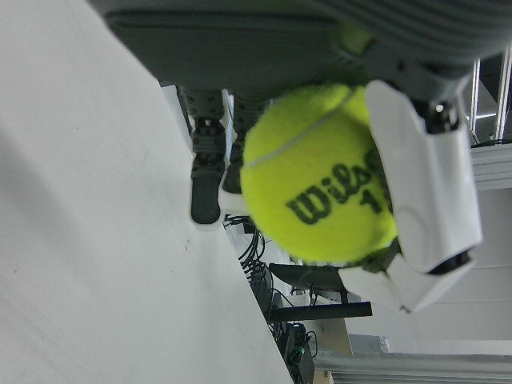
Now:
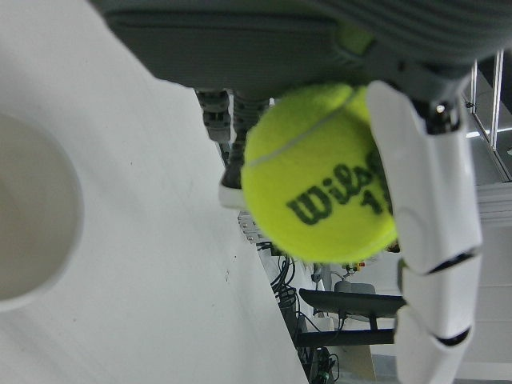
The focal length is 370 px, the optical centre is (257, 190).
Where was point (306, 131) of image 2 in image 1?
moved
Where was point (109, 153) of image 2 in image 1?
[52, 116]
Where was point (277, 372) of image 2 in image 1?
[244, 341]
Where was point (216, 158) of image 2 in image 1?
[175, 130]
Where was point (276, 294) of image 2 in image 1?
[246, 269]
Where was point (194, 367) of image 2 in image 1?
[150, 327]
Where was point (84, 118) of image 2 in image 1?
[23, 80]
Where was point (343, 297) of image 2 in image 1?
[314, 270]
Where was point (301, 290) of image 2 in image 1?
[271, 265]
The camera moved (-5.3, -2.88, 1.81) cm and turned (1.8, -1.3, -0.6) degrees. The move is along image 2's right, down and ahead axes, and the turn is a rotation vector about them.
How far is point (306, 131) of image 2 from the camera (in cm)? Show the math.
Same point in image 1: it moved, so can't triangulate
Depth: about 10.1 cm
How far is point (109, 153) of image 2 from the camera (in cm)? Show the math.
Same point in image 1: (52, 116)
Lens distortion: small
Without the rotation = (52, 116) rotated by (-1.8, 1.3, 0.6) degrees = (65, 127)
Disparity in x = 65 - 109 = -44 px
Pixels from centre = 65 - 257 = -192 px
Depth = (focal length * move right - pixels from centre * move ahead) / disparity = (370 * (-5.3) - (-192) * 1.81) / (-44) = (-1961 - (-347.52)) / (-44) = -1613.48 / (-44) = 36.7 cm
